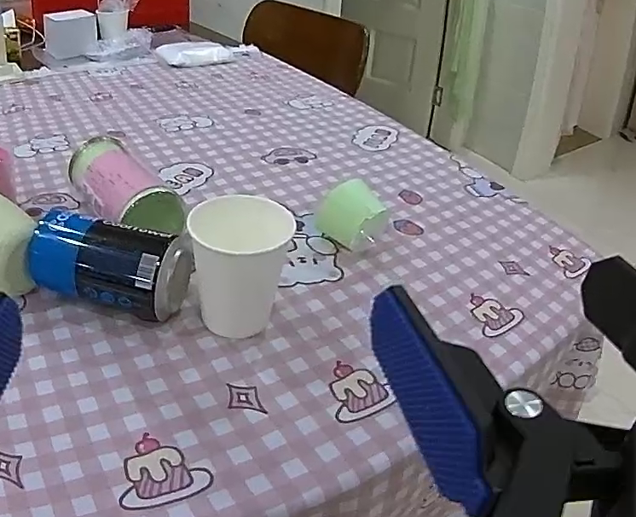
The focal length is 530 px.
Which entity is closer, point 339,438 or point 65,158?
point 339,438

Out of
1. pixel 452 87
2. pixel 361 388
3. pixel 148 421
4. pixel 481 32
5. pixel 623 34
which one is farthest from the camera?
pixel 623 34

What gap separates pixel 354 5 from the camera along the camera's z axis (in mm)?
2478

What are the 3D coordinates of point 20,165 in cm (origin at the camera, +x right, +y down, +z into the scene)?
(-34.9, -10.2, 54.1)

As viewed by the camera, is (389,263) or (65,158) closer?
(389,263)

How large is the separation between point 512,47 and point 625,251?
3.436 feet

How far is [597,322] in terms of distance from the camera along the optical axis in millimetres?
125

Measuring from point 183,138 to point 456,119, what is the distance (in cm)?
213.0

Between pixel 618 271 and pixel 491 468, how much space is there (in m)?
0.066

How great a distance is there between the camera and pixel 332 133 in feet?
2.365

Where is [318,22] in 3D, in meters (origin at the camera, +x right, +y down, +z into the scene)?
(0.016, -0.525, 1.104)

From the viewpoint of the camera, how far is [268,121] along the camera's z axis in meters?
0.732

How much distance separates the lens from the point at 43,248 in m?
0.349

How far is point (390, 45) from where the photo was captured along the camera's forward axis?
8.217ft

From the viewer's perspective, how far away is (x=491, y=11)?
2216mm

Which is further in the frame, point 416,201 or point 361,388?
point 416,201

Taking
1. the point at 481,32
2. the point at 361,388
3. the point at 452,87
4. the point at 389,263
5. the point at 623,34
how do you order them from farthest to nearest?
the point at 623,34
the point at 452,87
the point at 481,32
the point at 389,263
the point at 361,388

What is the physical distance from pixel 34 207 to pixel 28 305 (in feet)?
0.511

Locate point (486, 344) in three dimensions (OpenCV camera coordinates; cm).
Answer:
(13.8, 7.2, 40.9)

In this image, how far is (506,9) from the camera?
214.9 cm

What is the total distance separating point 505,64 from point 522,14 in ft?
0.859

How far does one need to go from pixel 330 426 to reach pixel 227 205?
6.82 inches

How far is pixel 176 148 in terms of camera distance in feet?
2.065
